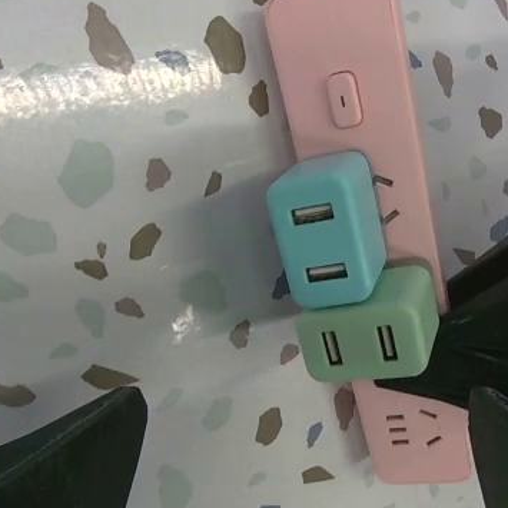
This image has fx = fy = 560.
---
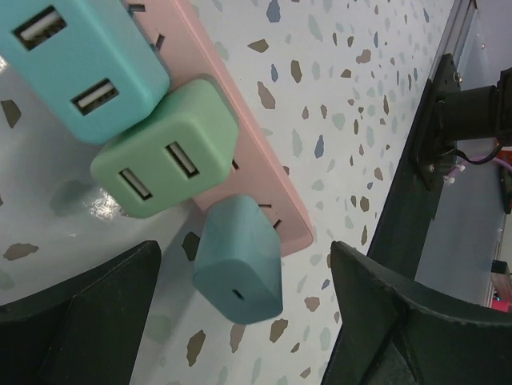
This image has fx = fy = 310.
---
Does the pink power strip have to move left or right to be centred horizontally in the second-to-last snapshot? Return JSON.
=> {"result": "left"}
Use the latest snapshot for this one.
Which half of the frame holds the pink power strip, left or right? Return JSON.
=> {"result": "left"}
